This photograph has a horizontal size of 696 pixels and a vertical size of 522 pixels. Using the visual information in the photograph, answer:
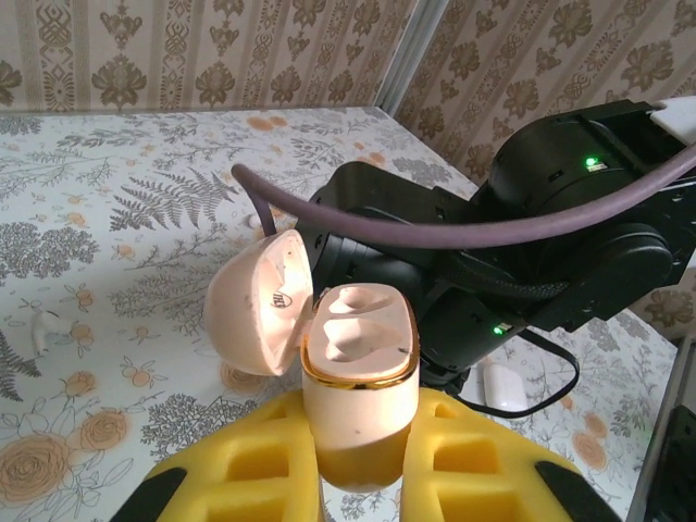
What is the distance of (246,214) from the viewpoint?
494 mm

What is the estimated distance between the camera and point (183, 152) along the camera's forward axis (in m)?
0.535

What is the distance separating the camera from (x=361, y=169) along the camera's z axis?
0.184m

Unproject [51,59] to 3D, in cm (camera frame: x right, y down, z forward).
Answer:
(-34.8, -23.5, 48.7)

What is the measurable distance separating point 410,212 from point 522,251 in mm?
53

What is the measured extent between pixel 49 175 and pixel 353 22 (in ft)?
1.860

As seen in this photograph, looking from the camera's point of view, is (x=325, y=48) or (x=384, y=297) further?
(x=325, y=48)

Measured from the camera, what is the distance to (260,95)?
727 mm

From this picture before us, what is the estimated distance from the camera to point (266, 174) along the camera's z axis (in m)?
0.570

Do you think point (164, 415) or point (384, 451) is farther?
point (164, 415)

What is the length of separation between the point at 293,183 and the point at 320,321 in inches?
20.07

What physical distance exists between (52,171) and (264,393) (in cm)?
31.9

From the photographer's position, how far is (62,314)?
0.327m

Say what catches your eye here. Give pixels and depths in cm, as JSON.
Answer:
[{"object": "case", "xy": [359, 380], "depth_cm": 6.9}]

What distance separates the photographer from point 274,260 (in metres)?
0.091

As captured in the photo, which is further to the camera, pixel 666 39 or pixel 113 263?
pixel 666 39

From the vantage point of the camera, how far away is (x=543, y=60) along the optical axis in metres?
0.733

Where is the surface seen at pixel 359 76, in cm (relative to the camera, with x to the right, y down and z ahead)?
(1.6, -37.9, 86.6)
